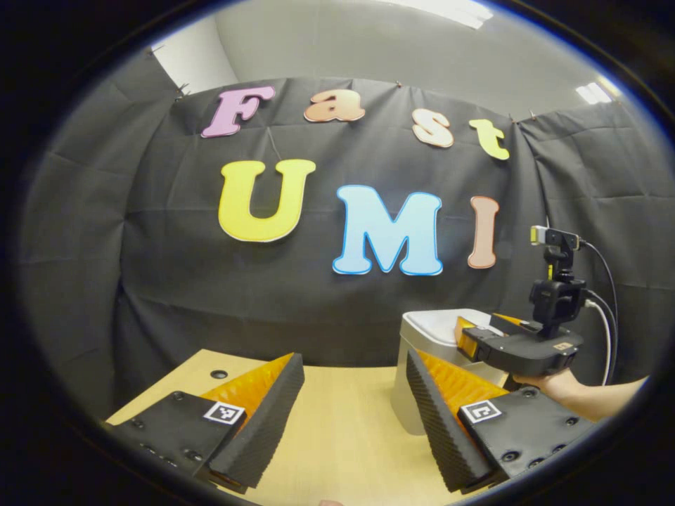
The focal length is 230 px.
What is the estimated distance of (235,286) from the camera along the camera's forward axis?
0.737 meters

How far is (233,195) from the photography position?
28.76 inches

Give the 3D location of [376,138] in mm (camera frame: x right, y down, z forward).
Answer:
(150, -526, 794)

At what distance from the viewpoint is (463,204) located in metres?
0.790

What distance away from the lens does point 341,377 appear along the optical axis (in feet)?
2.173

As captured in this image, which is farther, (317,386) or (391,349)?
(391,349)

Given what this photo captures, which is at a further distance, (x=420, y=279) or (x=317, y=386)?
(x=420, y=279)

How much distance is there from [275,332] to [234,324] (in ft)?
0.535

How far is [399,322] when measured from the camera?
76.7 centimetres

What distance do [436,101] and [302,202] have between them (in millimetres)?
929

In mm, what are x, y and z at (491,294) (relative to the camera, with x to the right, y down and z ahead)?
(675, 202, 811)

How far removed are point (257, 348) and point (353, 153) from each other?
3.002ft

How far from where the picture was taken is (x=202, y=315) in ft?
2.361

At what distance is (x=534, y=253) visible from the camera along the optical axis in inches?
31.22

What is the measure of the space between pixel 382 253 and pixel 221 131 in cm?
90.0

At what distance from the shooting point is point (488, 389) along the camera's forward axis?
2.91 inches
